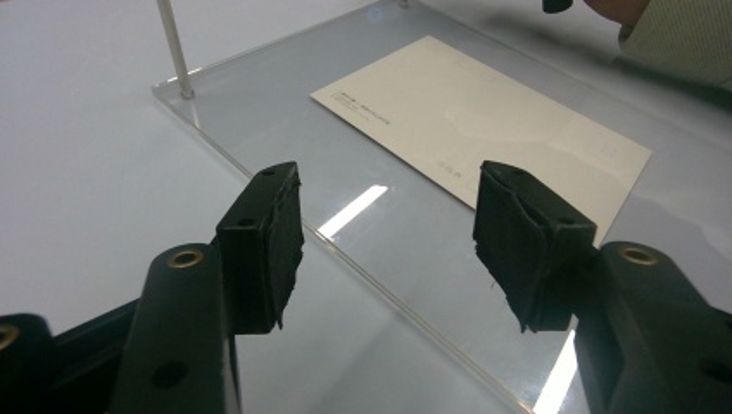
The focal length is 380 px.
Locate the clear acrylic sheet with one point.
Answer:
(259, 95)

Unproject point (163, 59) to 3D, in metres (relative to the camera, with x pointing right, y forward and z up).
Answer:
(-0.137, 0.251, 0.100)

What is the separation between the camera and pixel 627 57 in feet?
1.111

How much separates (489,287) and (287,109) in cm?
15.5

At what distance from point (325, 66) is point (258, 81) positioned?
51 millimetres

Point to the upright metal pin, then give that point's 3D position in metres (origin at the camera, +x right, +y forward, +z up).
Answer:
(173,47), at (-0.103, 0.198, 0.085)

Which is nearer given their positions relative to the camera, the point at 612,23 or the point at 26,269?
the point at 26,269

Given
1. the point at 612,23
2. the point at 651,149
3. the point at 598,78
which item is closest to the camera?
the point at 651,149

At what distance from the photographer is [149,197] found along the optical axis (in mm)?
177

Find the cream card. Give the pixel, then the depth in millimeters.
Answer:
[482, 121], 248 millimeters

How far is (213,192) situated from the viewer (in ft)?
0.604

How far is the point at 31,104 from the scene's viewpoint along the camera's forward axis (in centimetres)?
20.9

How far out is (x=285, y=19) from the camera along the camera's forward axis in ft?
1.003

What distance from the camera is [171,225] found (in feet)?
0.556

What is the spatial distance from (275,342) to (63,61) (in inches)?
9.26

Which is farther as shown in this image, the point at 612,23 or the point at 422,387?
the point at 612,23

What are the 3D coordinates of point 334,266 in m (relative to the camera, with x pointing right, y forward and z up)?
(-0.014, 0.166, -0.026)

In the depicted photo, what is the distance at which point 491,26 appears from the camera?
345 millimetres

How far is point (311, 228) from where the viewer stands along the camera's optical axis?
0.582 feet

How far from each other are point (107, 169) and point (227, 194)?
0.201ft
